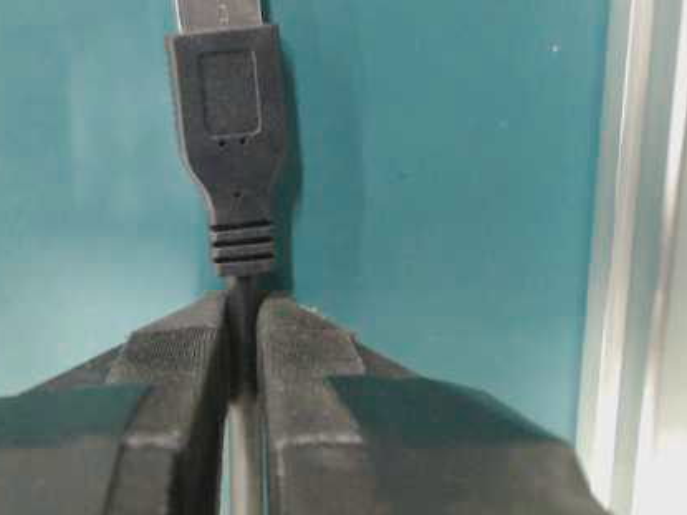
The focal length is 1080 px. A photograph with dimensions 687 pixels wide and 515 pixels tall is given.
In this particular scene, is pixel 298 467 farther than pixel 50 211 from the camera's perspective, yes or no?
No

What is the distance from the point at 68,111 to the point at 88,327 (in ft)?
0.11

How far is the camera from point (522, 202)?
0.525ft

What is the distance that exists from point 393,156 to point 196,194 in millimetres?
29

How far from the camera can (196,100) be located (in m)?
0.15

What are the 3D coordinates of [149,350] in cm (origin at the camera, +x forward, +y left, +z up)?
(11.8, 2.2, -1.0)

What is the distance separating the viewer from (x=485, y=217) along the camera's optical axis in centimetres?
16.1

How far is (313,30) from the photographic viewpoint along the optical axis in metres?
0.15

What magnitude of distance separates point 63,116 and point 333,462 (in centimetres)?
8.5

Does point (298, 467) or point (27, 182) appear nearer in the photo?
point (298, 467)

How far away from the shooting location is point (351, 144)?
15.6 centimetres

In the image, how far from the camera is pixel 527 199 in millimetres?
160

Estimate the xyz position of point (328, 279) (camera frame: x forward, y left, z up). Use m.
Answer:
(0.164, 0.002, -0.003)

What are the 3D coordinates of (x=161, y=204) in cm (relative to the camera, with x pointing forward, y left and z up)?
(15.6, 2.7, 0.8)

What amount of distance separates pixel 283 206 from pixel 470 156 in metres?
0.03

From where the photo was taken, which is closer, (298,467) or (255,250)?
(298,467)

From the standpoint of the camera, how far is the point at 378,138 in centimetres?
15.6

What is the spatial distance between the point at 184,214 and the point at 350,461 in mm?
80

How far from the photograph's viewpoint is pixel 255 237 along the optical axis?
15.8cm

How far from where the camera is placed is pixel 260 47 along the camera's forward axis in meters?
0.15

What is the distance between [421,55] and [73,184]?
2.09 inches
